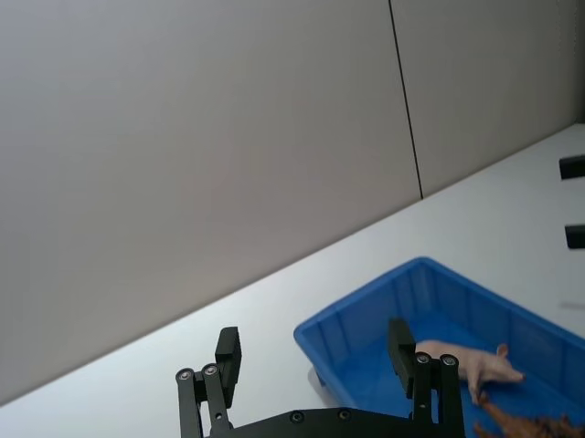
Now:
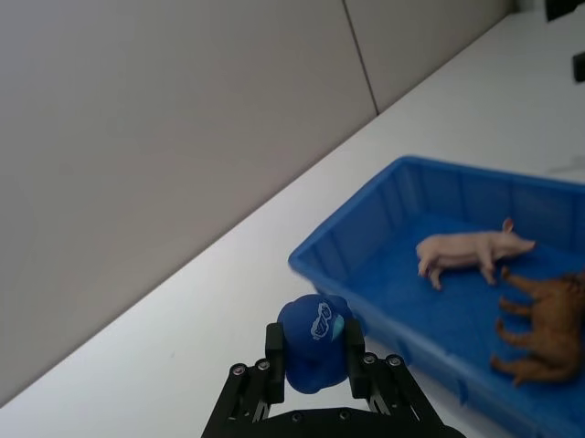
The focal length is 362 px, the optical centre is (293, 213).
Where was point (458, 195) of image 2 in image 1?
[464, 307]
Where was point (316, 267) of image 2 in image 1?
[318, 343]
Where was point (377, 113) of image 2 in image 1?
[421, 197]
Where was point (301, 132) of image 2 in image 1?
[343, 203]
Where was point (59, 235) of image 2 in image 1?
[117, 254]
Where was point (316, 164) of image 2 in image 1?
[352, 234]
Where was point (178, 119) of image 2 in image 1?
[237, 176]
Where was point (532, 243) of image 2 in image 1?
[521, 374]
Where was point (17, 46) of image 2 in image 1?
[127, 103]
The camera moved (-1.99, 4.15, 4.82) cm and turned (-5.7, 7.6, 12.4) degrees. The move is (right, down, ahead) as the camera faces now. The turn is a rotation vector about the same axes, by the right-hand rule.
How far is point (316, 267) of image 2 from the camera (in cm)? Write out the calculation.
In image 1: (318, 343)
Lens distortion: small
Without the rotation = (318, 343) rotated by (5.7, -7.6, -12.4) degrees = (293, 300)
Parallax in y = 300 - 267 = 33 px
Pixels from centre = 300 - 213 = 87 px
Depth = (focal length * move down - pixels from centre * move ahead) / parallax = (362 * 4.15 - 87 * 4.82) / 33 = (1502.3 - 419.34) / 33 = 1082.96 / 33 = 32.8 cm
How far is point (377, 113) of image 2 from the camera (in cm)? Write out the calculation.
In image 1: (421, 197)
Lens distortion: small
Without the rotation = (421, 197) rotated by (5.7, -7.6, -12.4) degrees = (361, 141)
Parallax in y = 141 - 113 = 28 px
Pixels from centre = 141 - 213 = -72 px
Depth = (focal length * move down - pixels from centre * move ahead) / parallax = (362 * 4.15 - (-72) * 4.82) / 28 = (1502.3 - (-347.04)) / 28 = 1849.34 / 28 = 66.0 cm
